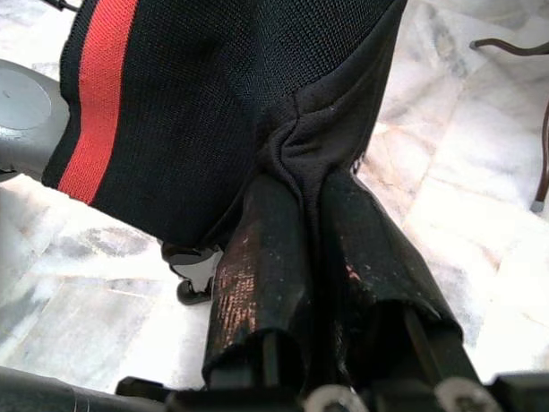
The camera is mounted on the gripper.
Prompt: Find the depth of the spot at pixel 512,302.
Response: 832 mm

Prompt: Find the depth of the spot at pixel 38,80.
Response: 277 mm

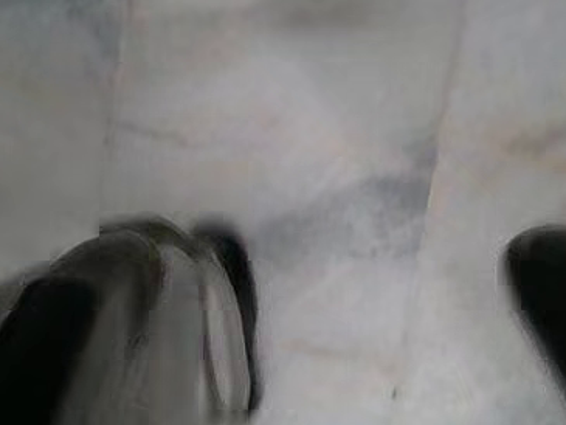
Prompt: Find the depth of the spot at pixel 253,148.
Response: 602 mm

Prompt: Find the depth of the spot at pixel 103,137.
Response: 602 mm

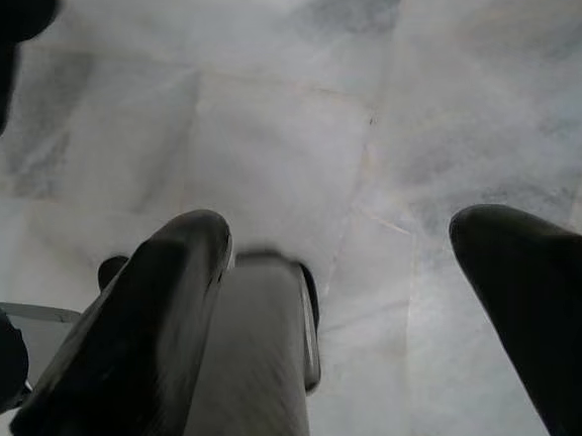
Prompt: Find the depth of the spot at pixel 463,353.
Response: 612 mm

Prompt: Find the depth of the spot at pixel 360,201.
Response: 613 mm

